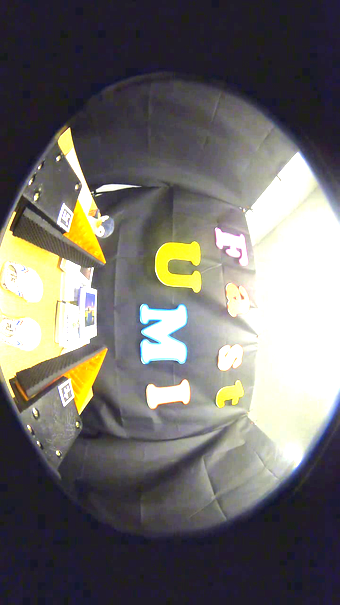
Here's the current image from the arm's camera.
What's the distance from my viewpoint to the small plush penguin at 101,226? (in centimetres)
Depth: 54.9 cm.
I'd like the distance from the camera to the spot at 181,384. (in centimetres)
Estimated at 88.7 cm.
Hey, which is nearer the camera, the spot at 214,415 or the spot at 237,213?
The spot at 214,415 is in front.
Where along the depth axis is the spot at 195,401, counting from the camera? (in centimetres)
About 88.9 cm from the camera.
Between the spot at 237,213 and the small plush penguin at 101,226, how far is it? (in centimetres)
approx 128.3 cm
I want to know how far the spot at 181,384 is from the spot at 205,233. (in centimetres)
Looks like 107.0 cm.
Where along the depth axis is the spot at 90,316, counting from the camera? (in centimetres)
Roughly 63.9 cm.
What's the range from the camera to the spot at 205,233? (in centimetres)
Around 102.0 cm.
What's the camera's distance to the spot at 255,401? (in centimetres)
The depth is 180.8 cm.
